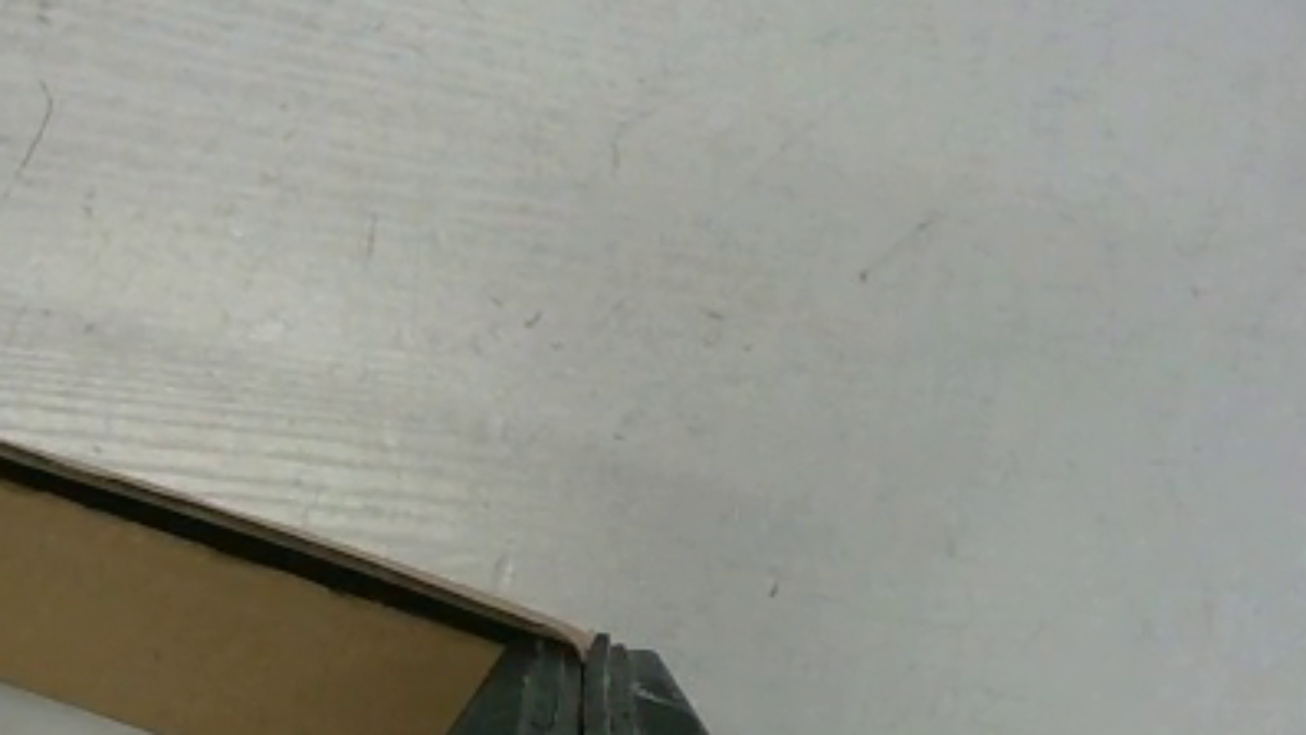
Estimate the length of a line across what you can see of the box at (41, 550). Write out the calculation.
Real span ≈ 2.9 cm
Endpoints: (1, 676), (69, 464)
Span in the image = sqrt((69 - 1)^2 + (676 - 464)^2) = 223 px
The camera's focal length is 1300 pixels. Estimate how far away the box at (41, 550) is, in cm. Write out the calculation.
Depth = focal length * real span / span in the image = 1300 * 2.9 / 223 = 16.9 cm
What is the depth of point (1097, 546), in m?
0.27
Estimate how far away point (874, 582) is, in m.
0.26
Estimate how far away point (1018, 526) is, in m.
0.27
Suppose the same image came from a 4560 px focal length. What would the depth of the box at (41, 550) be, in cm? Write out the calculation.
Depth = focal length * real span / span in the image = 4560 * 2.9 / 223 = 59.3 cm
